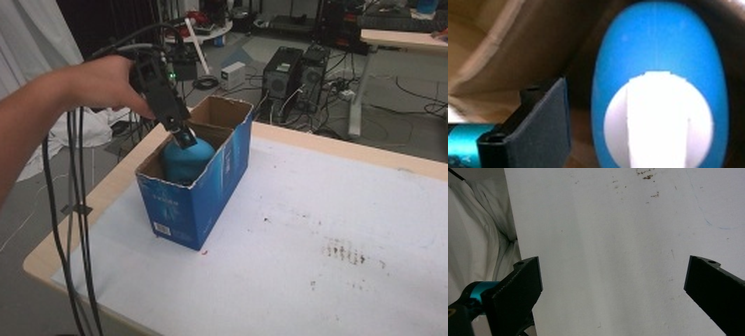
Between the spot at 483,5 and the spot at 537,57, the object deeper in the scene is the spot at 483,5.
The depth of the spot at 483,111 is 15.6 centimetres.
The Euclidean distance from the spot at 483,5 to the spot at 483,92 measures 15.4 centimetres.
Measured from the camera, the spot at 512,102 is 18.6 centimetres away.
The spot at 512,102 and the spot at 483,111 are 3.1 centimetres apart.
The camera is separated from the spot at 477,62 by 15.2 centimetres.
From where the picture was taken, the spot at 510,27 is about 15.0 centimetres away.
